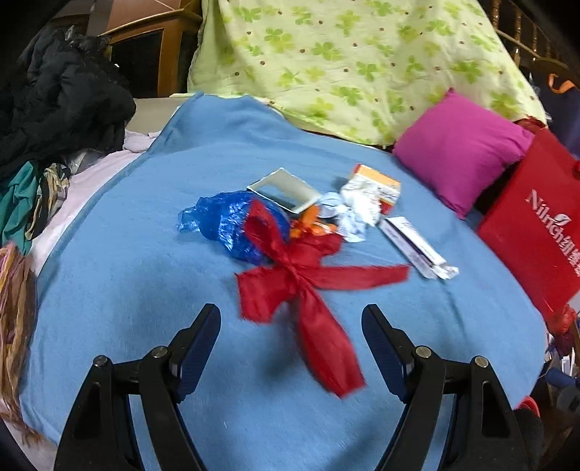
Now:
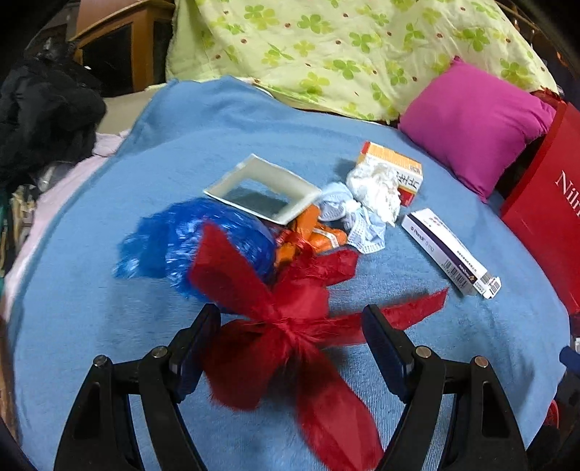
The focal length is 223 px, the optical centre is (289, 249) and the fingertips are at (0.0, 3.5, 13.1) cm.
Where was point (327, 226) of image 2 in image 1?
[323, 221]
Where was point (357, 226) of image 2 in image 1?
[345, 223]
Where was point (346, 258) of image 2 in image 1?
[335, 238]
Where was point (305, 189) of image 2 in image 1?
[311, 194]
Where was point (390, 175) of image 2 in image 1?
[373, 190]
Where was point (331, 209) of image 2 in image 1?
[327, 210]
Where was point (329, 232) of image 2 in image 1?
[324, 224]
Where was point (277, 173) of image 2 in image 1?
[292, 182]
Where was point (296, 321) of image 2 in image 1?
[301, 266]
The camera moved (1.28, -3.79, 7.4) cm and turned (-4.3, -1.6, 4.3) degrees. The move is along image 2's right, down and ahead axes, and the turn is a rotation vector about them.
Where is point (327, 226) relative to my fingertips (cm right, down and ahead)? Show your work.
Match in image 1: (323, 221)
Lens distortion: small
Corrected for the turn = (323, 221) rotated by (4.3, 1.6, -4.3) degrees = (327, 201)
Parallax in y = 201 - 226 = -25 px
Pixels from centre = 201 - 249 = -48 px
Depth = (focal length × move down - pixels from centre × move ahead) / parallax = (223 × (-3.79) - (-48) × 7.4) / (-25) = (-845.17 - (-355.2)) / (-25) = -489.97 / (-25) = 19.6 cm
Right of the camera = (x - centre x) × depth / focal length = (327 - 289) × 19.6 / 223 = 3.3 cm
Down from the camera = (y - centre y) × depth / focal length = (226 - 249) × 19.6 / 223 = -2.0 cm
Offset = (right, down, depth) - fingertips = (3.3, -2.0, 19.6) - (0.0, 3.5, 13.1) = (3.3, -5.5, 6.5) cm
Between the fingers? no
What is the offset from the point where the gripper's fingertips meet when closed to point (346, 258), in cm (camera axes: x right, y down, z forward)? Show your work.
Match in image 1: (335, 238)
Lens distortion: small
Corrected for the turn = (335, 238) rotated by (4.3, 1.6, -4.3) degrees = (340, 217)
Parallax in y = 217 - 258 = -41 px
Pixels from centre = 217 - 249 = -32 px
Depth = (focal length × move down - pixels from centre × move ahead) / parallax = (223 × (-3.79) - (-32) × 7.4) / (-41) = (-845.17 - (-236.8)) / (-41) = -608.37 / (-41) = 14.8 cm
Right of the camera = (x - centre x) × depth / focal length = (346 - 289) × 14.8 / 223 = 3.8 cm
Down from the camera = (y - centre y) × depth / focal length = (258 - 249) × 14.8 / 223 = 0.6 cm
Offset = (right, down, depth) - fingertips = (3.8, 0.6, 14.8) - (0.0, 3.5, 13.1) = (3.8, -2.9, 1.7) cm
Between the fingers? no
